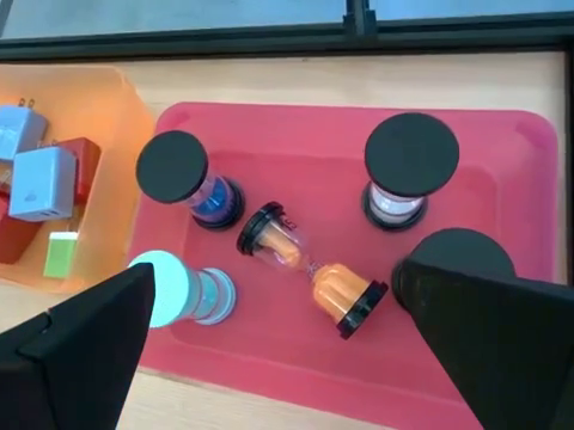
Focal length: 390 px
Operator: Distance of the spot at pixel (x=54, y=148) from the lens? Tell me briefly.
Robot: Looks like 30 cm.
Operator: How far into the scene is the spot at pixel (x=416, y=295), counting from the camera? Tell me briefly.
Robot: 10 cm.
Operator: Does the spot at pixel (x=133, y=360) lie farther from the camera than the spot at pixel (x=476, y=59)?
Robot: Nope
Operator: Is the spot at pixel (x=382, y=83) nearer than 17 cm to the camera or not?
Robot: Nope
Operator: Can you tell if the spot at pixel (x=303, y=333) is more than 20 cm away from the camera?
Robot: Yep
